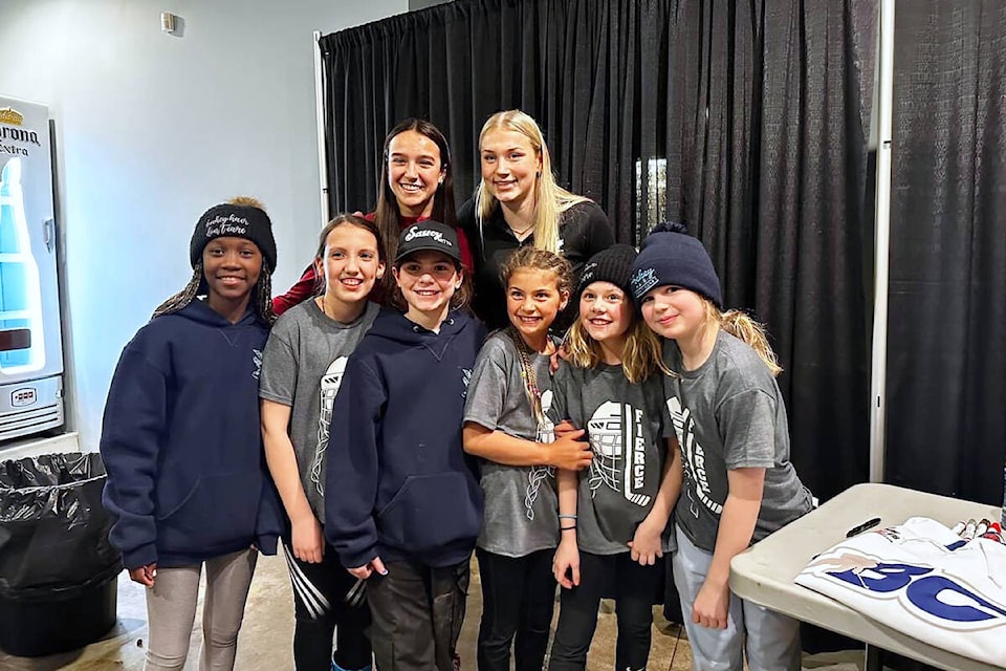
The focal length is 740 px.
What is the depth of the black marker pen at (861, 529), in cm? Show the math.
Edge pixels: (845, 535), (881, 519)
Actual span parallel to the image plane ≈ 7.3 cm
Span in the image = √((881 - 845)² + (535 - 519)²) = 39 px
Depth = focal length × actual span / span in the image = 740 × 7.3 / 39 = 138.5 cm
